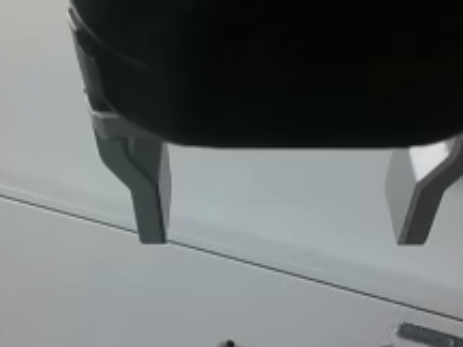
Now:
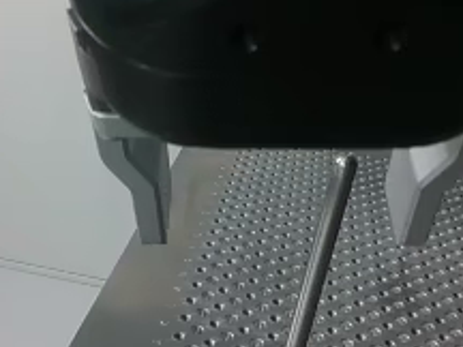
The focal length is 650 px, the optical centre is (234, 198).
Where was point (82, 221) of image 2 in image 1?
out of view
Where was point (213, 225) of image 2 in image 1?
out of view
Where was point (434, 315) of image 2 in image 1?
out of view
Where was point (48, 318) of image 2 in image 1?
out of view
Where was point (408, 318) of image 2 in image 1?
out of view
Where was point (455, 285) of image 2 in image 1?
out of view
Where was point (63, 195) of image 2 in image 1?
out of view
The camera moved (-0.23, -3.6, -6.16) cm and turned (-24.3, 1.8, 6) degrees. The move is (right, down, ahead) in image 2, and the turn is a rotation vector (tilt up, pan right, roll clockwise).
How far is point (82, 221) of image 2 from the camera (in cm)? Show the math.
Same point in image 1: out of view, so can't triangulate
Depth ≈ 146.4 cm
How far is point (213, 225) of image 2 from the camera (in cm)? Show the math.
Same point in image 1: out of view, so can't triangulate
Depth ≈ 54.9 cm
